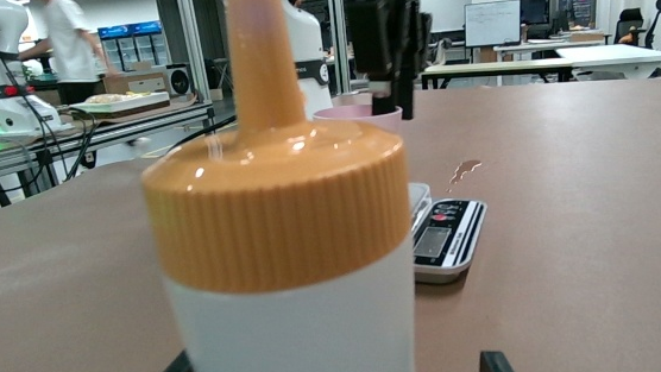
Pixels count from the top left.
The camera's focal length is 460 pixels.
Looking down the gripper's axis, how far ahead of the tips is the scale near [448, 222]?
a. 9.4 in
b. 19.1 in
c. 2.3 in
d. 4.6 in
a
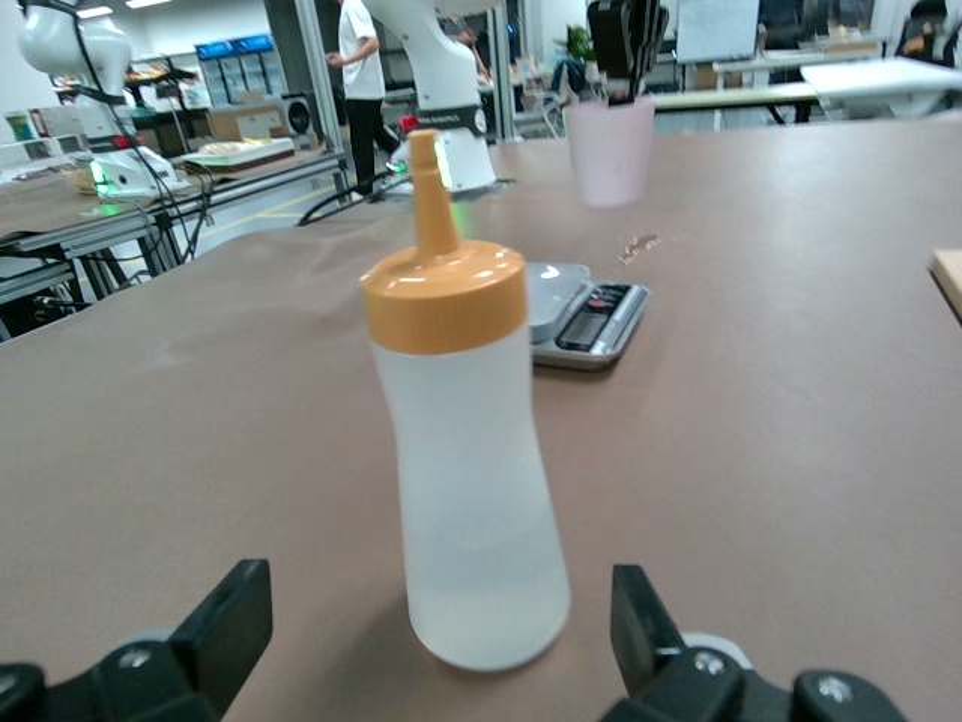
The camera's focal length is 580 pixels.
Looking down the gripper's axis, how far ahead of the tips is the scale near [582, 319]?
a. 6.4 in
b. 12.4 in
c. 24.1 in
b
